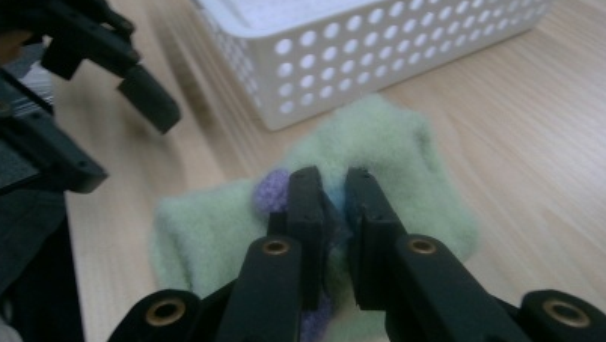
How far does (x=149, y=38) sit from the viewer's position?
0.30m

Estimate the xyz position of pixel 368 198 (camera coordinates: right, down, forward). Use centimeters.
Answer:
(1.6, 0.7, 8.0)

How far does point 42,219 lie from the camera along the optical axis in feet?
0.90

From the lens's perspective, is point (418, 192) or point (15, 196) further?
point (15, 196)

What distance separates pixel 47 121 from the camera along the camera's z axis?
14.0 cm

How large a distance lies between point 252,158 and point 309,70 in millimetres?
69

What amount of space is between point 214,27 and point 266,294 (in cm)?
24.2

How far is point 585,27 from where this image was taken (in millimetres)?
297

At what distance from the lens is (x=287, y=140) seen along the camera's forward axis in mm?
229

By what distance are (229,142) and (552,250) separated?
8.09 inches

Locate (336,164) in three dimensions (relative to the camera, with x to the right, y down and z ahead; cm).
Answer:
(1.0, -0.2, 9.3)

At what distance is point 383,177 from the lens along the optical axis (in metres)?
0.10

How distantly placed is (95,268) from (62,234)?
0.12 meters

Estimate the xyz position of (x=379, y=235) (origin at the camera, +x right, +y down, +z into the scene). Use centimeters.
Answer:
(1.7, 1.4, 7.2)

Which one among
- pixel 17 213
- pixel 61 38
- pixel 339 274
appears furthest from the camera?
pixel 17 213

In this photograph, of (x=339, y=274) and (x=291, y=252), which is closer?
(x=291, y=252)

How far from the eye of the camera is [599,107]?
0.24m

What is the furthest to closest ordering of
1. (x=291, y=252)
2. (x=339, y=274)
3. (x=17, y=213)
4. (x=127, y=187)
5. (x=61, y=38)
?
(x=17, y=213), (x=127, y=187), (x=61, y=38), (x=339, y=274), (x=291, y=252)

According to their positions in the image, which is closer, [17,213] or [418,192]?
[418,192]

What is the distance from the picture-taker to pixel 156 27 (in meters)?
0.31

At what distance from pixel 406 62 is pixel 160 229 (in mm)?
196

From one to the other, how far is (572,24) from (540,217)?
0.22 meters

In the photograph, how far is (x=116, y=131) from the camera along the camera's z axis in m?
0.24
